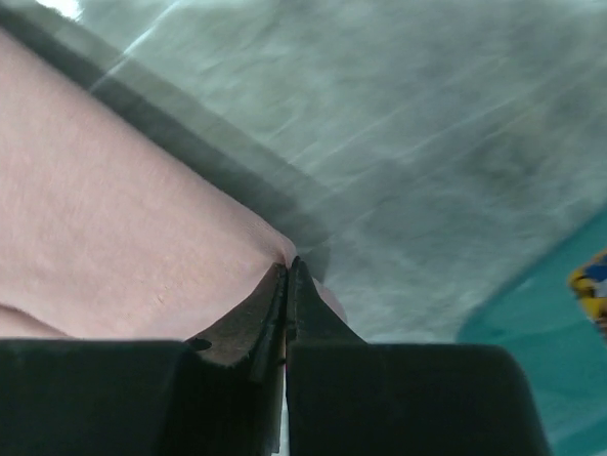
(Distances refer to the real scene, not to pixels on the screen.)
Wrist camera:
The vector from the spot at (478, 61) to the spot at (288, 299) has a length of 9.6 cm.
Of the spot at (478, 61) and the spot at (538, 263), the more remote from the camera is the spot at (538, 263).
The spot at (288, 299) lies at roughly 10.8 cm from the camera.
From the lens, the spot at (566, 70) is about 13.2 cm away.
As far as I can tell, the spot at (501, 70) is 13.0 cm from the camera.
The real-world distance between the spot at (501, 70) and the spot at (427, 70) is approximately 2.5 cm.
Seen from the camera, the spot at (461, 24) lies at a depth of 11.9 cm.
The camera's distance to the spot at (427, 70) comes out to 12.7 cm.
